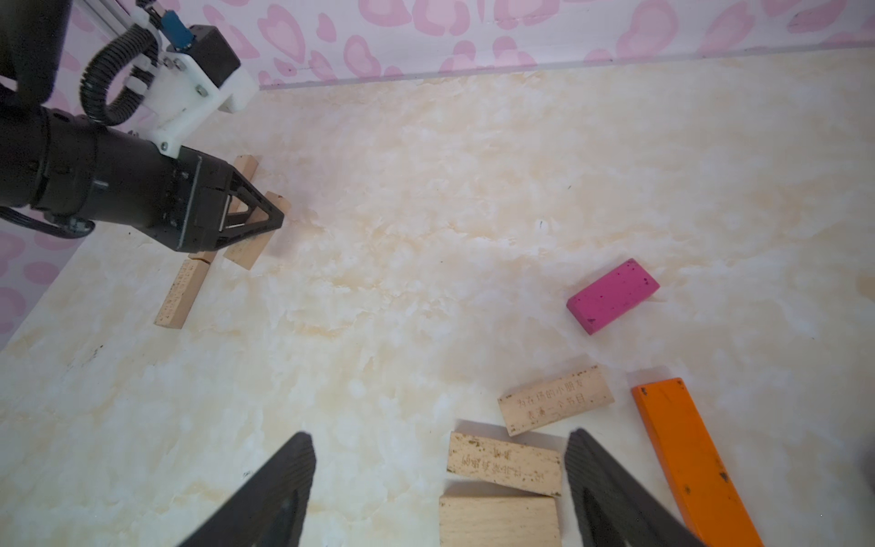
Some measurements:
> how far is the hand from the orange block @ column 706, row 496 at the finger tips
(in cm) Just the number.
19.1
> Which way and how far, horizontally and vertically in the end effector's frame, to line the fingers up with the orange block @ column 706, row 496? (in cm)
right by 15.7, down by 9.9
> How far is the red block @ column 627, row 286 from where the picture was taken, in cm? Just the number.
23.6
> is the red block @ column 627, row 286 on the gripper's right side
Yep.
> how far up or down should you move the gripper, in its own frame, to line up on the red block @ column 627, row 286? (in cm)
down by 2.5
